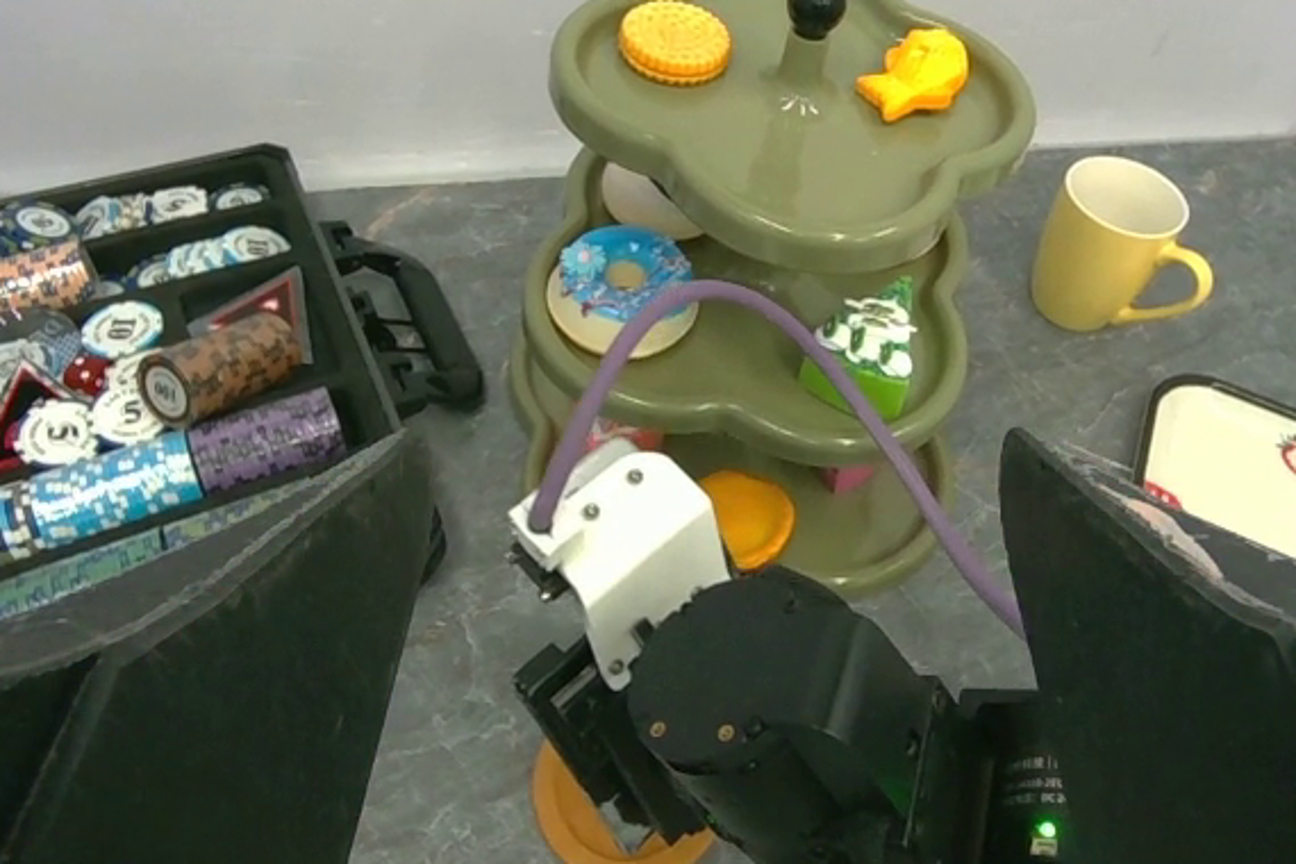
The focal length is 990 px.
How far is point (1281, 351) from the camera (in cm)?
70.2
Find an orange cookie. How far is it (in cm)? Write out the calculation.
Position in the image: (671, 37)
Edges: (619, 43), (730, 43)
Span in the image = 730 − 619 = 111 px
Real span ≈ 4.7 cm
Depth = focal length × real span / span in the image = 990 × 4.7 / 111 = 41.9 cm
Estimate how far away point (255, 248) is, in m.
0.591
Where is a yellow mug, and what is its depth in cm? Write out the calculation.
Position in the image: (1122, 212)
Edges: (1100, 157), (1129, 321)
Span in the image = √((1129 − 1100)² + (321 − 157)²) = 167 px
Real span ≈ 11.3 cm
Depth = focal length × real span / span in the image = 990 × 11.3 / 167 = 67.0 cm
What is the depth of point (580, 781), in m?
0.358
